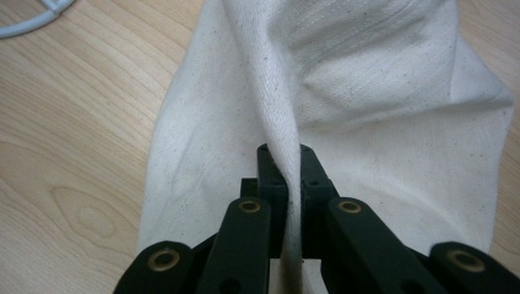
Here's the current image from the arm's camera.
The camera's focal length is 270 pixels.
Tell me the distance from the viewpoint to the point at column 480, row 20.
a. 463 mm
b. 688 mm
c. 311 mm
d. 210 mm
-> d
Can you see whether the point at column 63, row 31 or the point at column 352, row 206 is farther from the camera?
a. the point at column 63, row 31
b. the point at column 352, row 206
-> a
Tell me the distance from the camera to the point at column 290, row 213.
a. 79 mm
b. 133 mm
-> a
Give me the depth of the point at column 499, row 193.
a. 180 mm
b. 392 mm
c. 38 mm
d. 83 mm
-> a
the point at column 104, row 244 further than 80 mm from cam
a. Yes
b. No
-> a
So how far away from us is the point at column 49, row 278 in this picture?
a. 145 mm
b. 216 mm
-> a
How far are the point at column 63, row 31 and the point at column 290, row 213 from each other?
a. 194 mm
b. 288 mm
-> a
